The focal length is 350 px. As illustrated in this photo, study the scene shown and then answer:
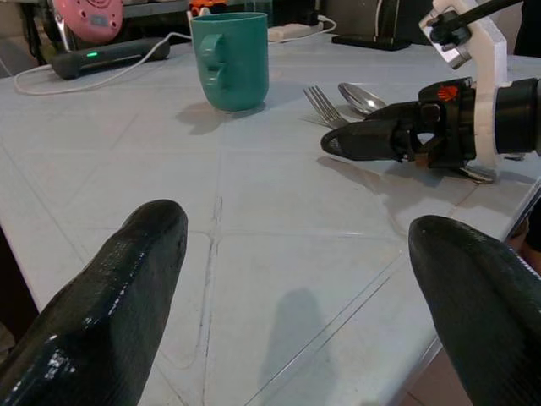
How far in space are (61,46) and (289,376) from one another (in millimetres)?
749

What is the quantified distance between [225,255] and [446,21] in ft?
0.707

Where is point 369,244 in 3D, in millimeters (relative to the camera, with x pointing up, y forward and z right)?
(-25, 204, 58)

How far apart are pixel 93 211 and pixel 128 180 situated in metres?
0.043

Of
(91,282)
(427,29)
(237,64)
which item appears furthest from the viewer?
(237,64)

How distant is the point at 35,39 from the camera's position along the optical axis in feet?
2.432

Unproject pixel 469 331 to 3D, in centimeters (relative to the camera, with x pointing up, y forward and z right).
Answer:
(-2.7, 7.2, 4.2)

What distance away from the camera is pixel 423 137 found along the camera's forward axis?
0.270 m

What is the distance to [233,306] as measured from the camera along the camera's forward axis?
170 millimetres

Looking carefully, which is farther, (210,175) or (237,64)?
(237,64)

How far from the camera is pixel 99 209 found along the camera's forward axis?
0.247 meters

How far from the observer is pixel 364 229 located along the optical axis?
0.708ft

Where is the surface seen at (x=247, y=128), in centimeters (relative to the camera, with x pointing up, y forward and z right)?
(7.6, 35.6, -2.5)

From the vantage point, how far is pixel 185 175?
28.2 cm

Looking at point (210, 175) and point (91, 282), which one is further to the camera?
point (210, 175)

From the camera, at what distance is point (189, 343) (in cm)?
15.4

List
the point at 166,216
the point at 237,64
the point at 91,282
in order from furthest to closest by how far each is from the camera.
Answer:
the point at 237,64, the point at 166,216, the point at 91,282

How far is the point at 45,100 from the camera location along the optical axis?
0.477 m

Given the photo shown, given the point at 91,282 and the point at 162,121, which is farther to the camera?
the point at 162,121

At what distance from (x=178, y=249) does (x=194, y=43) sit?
31.7cm

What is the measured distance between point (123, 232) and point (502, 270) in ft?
0.261

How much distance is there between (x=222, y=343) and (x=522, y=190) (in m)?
0.229

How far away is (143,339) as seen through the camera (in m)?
0.070
